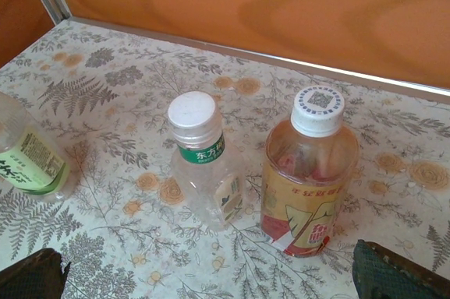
**Question:** If a vertical line swept across the image from right to left, which would it hit last: the green-banded bottle near (207, 167) or the printed cap near (317, 109)?
A) the printed cap
B) the green-banded bottle
**Answer:** B

**Question:** Would shifting the gripper slightly rightward, as seen by the camera, bring it nearer to the amber bottle near (309, 183)?
A) no
B) yes
**Answer:** B

**Question:** If the image is covered over from the top downward, is the green-banded bottle near (207, 167) hidden before the plain white cap near (191, 110)?
A) no
B) yes
**Answer:** A

**Question:** From the camera's spot, on which side of the plain white cap near (191, 110) should I tell someone to look for the printed cap near (317, 109), left or right?
A) right
B) left
**Answer:** A

**Question:** If you numbered the plain white cap near (191, 110) and the amber bottle near (309, 183) from left to right, which would get number 1: the plain white cap near (191, 110) or the amber bottle near (309, 183)?
A) the amber bottle
B) the plain white cap
**Answer:** B

**Question:** If a robot cleared objects in order of distance from the camera, farthest first, would the green-banded bottle near (207, 167) be cleared before the printed cap near (317, 109)?
A) yes
B) no
**Answer:** A

